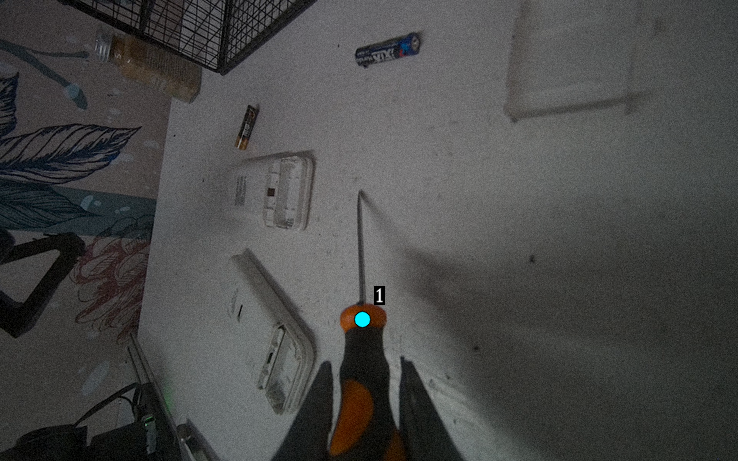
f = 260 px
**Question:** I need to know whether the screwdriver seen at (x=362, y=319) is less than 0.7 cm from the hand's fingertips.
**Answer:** no

